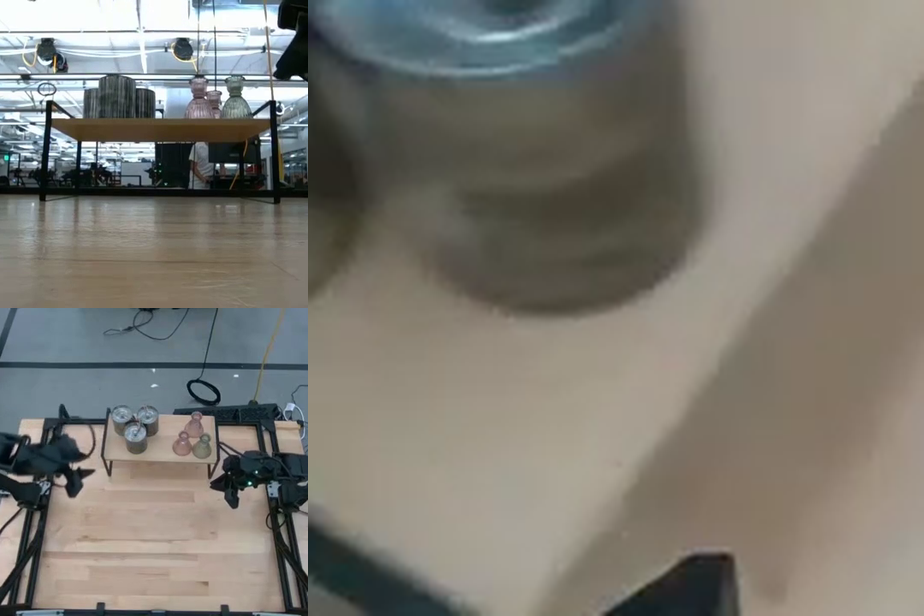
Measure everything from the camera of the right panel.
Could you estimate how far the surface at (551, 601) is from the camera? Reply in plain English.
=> In camera coordinates, the surface at (551, 601) has a depth of 11.8 inches.
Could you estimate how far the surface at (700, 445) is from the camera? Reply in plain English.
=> In camera coordinates, the surface at (700, 445) has a depth of 18.6 inches.
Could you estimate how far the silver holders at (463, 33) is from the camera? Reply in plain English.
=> In camera coordinates, the silver holders at (463, 33) has a depth of 10.7 inches.
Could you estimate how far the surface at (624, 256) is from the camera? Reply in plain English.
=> In camera coordinates, the surface at (624, 256) has a depth of 12.5 inches.
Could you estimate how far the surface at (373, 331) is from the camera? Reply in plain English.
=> In camera coordinates, the surface at (373, 331) has a depth of 13.3 inches.
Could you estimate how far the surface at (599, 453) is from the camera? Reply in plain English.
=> In camera coordinates, the surface at (599, 453) has a depth of 12.3 inches.
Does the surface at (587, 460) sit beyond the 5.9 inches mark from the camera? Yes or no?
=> yes
